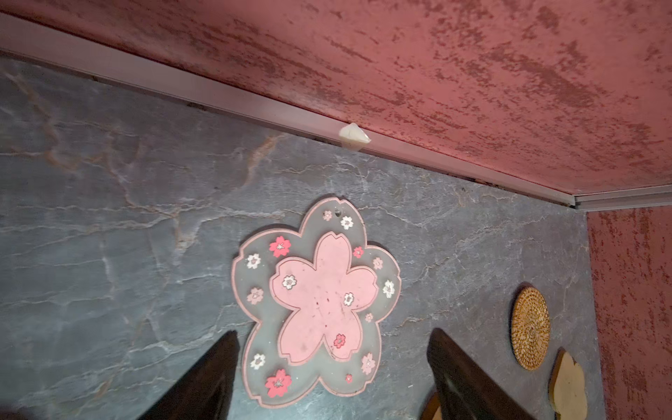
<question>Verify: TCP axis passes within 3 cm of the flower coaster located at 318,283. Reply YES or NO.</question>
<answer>NO</answer>
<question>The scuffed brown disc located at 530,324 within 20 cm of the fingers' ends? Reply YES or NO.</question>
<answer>NO</answer>
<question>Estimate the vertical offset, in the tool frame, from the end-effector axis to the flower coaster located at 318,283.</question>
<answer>5.3 cm down</answer>
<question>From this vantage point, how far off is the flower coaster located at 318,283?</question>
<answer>19.6 cm</answer>
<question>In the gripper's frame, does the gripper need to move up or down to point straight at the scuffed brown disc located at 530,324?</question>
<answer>down</answer>
